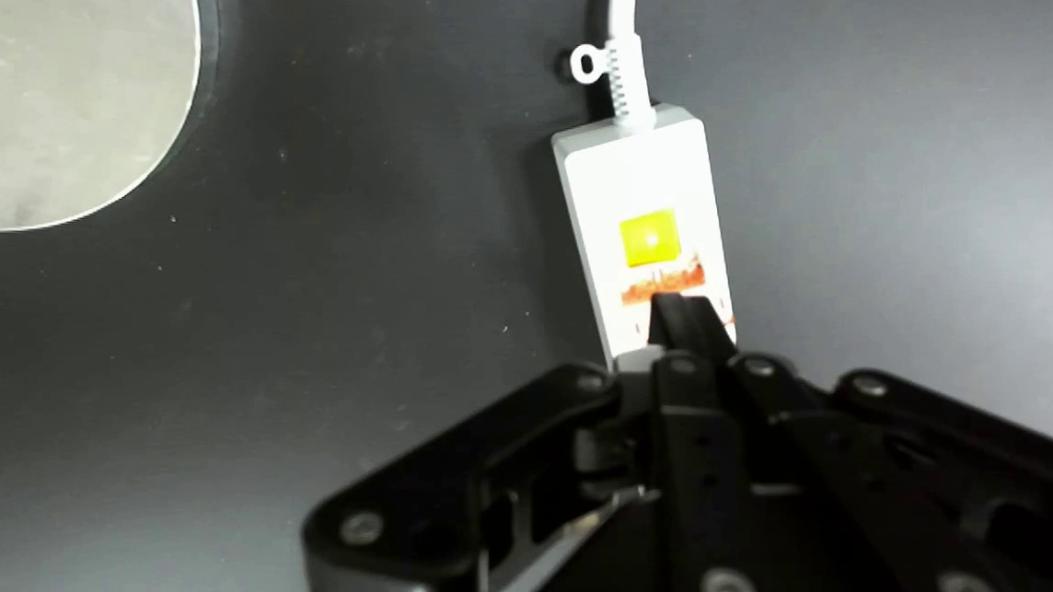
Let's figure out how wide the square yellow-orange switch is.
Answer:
2.0 centimeters
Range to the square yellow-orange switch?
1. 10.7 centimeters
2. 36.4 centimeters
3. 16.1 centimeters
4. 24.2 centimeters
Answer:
4
